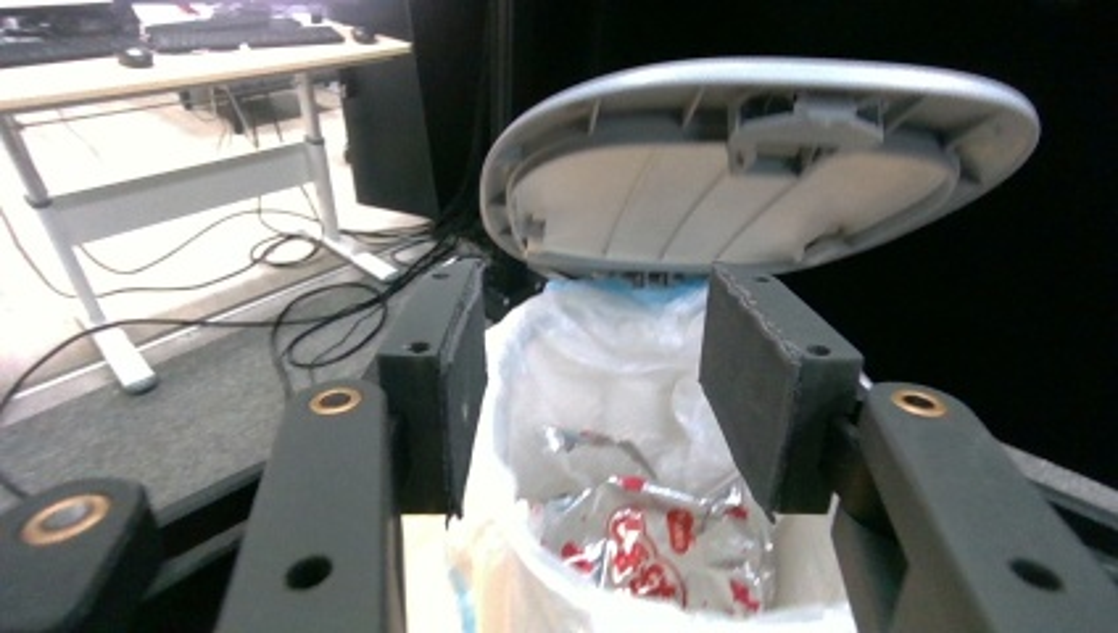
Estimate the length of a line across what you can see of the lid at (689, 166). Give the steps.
Physical size: about 18.1 cm
Edges: (486, 166), (1019, 166)
Apparent size = 1019 - 486 = 533 px
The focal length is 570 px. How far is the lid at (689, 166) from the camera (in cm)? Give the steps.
Distance from the camera = focal length * physical size / apparent size = 570 * 18.1 / 533 = 19.4 cm
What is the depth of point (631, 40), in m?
1.249
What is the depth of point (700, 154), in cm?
19.3
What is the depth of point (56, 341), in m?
1.571
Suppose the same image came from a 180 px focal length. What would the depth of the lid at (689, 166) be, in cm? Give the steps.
Distance from the camera = focal length * physical size / apparent size = 180 * 18.1 / 533 = 6.1 cm
